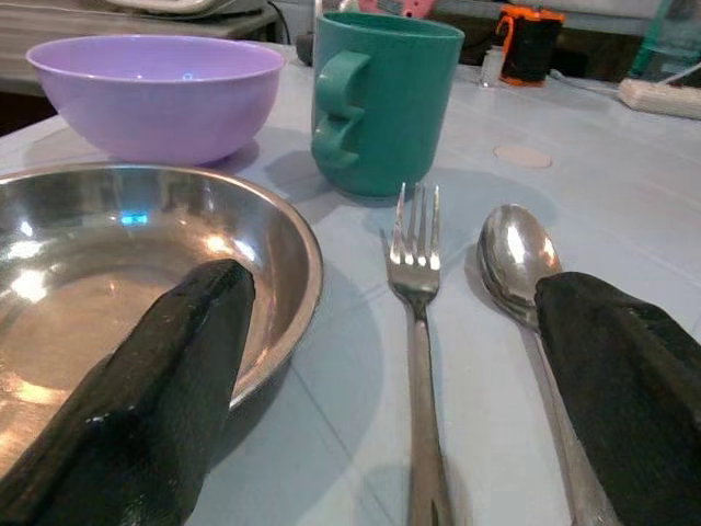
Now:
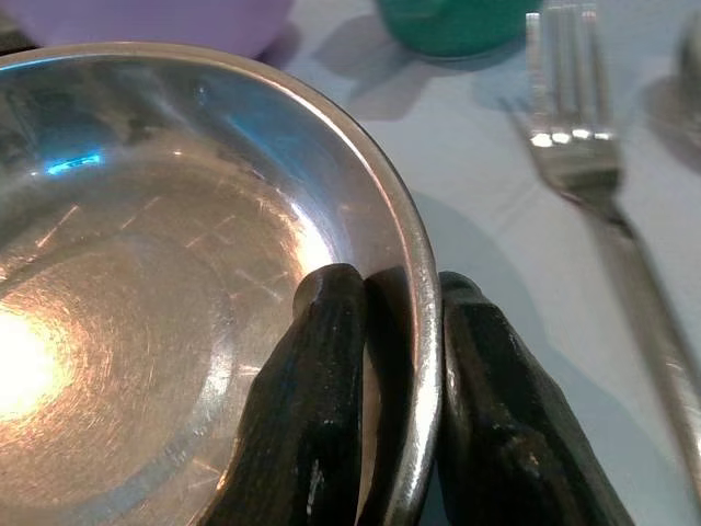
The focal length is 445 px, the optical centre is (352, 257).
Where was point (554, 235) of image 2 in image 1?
[388, 319]
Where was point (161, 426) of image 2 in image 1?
hidden
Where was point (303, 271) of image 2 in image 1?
hidden
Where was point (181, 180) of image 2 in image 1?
[142, 227]
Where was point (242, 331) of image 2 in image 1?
hidden
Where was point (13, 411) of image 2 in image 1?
out of view
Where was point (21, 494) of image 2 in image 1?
out of view
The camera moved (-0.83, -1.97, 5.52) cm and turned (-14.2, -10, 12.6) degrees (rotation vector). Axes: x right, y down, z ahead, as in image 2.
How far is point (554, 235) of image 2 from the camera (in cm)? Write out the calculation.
Match in image 1: (388, 319)
Lens distortion: small
With the camera's turn undone = (388, 319) rotated by (14.2, 10, -12.6) degrees = (469, 190)
Shift in x = 469 − 554 = -85 px
Pixels from centre = 469 − 352 = 117 px
Depth = (focal length × move right − pixels from centre × move ahead) ÷ shift = (445 × (-0.83) − 117 × 5.52) ÷ (-85) = (-369.35 − 645.84) ÷ (-85) = -1015.19 ÷ (-85) = 11.9 cm
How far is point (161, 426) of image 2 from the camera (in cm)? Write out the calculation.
Match in image 1: hidden, so can't triangulate
Estimated depth ≈ 10.4 cm
